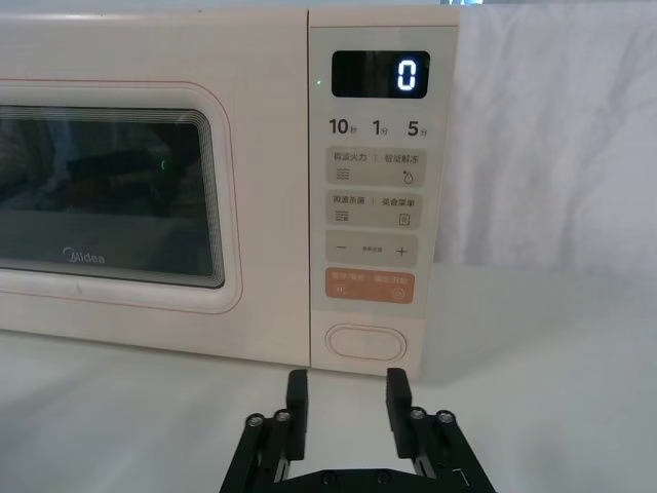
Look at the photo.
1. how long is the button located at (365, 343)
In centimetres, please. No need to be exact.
6 cm
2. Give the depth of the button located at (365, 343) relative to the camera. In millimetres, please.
289 mm
